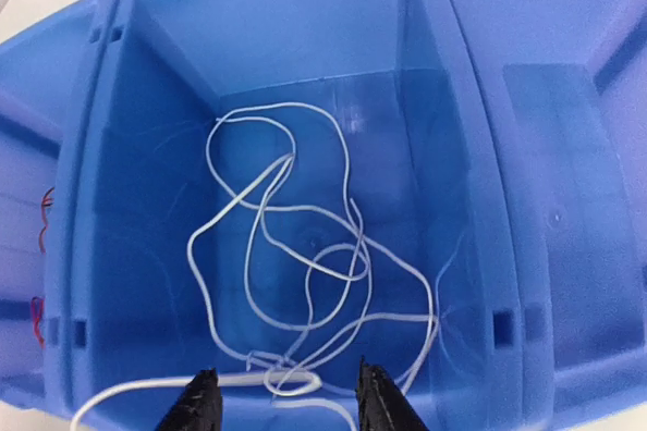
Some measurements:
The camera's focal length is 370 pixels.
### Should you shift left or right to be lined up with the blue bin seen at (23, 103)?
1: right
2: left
2

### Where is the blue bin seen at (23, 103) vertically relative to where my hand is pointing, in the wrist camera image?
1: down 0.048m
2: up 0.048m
2

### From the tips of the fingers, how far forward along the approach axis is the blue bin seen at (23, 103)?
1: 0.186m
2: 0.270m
1

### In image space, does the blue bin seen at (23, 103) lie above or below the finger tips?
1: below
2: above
2

